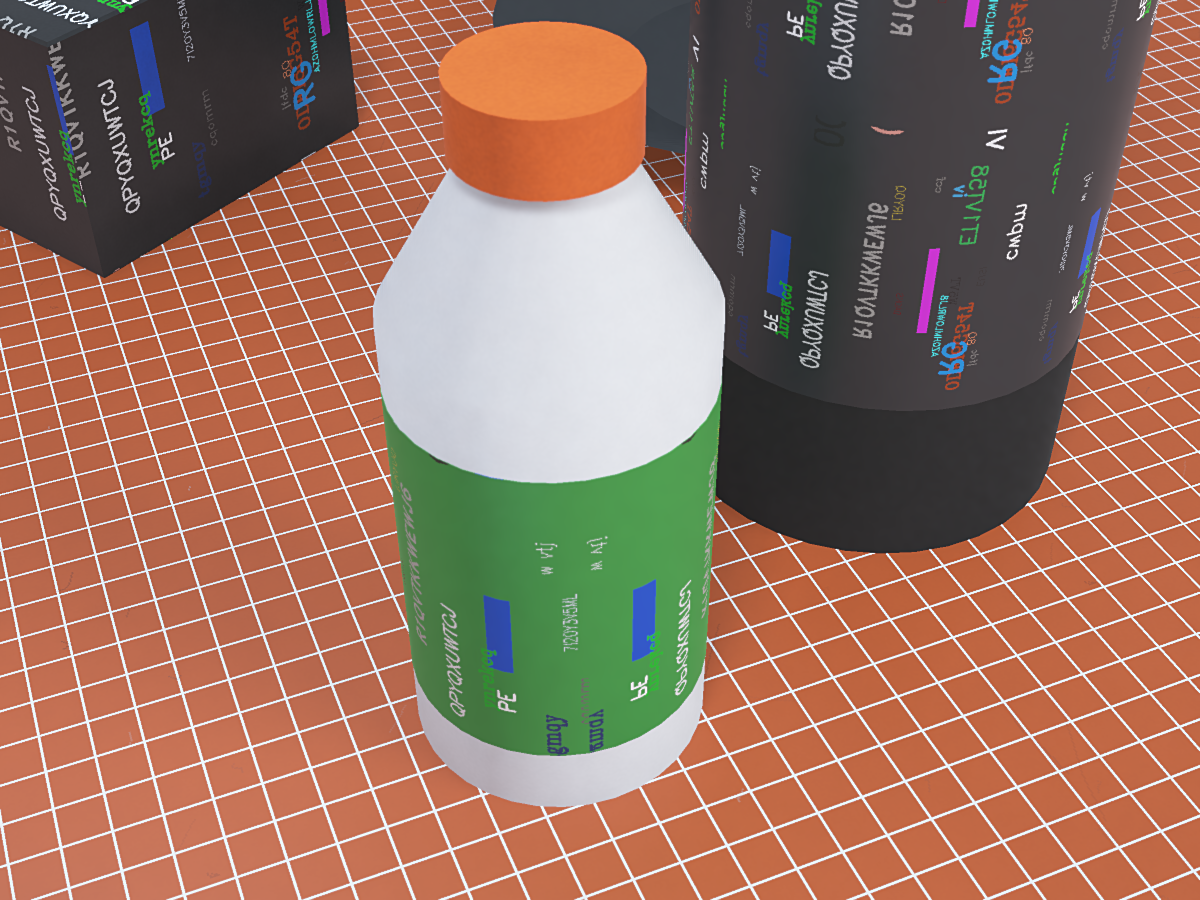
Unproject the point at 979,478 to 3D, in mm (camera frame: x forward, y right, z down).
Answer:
(343, 80, 6)

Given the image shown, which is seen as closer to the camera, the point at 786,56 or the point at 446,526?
the point at 446,526

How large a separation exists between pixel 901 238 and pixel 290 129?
0.227 m

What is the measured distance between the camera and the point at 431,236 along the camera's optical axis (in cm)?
24.5

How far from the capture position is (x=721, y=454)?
1.171 ft

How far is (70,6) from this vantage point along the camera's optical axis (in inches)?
15.81

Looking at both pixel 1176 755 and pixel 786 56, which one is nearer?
pixel 786 56

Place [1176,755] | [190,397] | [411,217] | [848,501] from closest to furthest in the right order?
[1176,755], [848,501], [190,397], [411,217]

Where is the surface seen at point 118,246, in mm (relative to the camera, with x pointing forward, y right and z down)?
(430, -128, -54)

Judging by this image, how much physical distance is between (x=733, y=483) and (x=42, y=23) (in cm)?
20.2

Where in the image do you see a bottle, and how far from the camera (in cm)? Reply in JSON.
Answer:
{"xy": [552, 427], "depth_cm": 24.1}

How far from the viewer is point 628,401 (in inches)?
9.52

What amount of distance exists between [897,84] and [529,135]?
0.085 meters

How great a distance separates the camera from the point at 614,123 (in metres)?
0.228

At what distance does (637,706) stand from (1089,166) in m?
0.130

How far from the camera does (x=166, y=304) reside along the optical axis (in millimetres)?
423

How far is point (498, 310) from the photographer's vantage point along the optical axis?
23.8 cm

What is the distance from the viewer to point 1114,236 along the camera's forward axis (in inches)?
17.54
